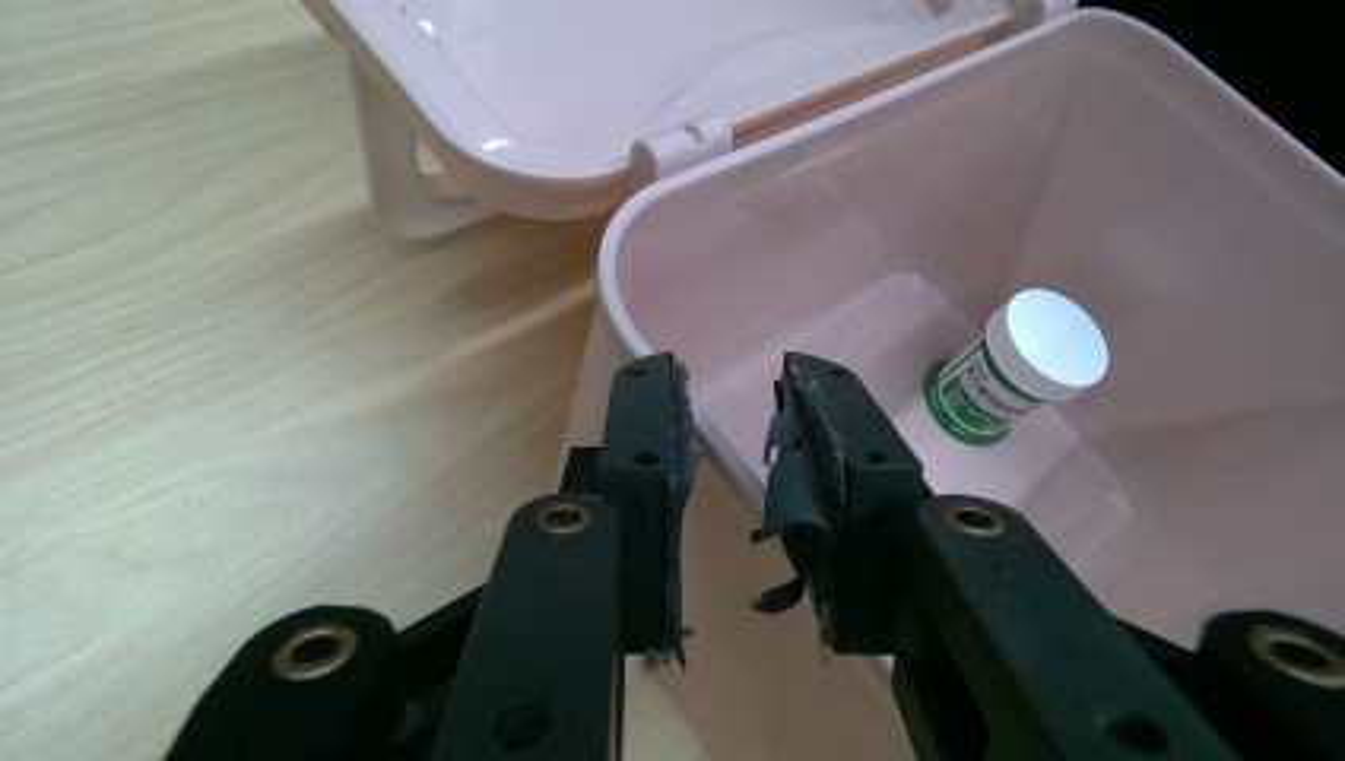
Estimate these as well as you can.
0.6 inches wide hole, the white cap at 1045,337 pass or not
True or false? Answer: False.
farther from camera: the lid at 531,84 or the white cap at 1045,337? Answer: white cap
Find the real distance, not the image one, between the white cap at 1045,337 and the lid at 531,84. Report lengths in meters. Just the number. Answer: 0.187
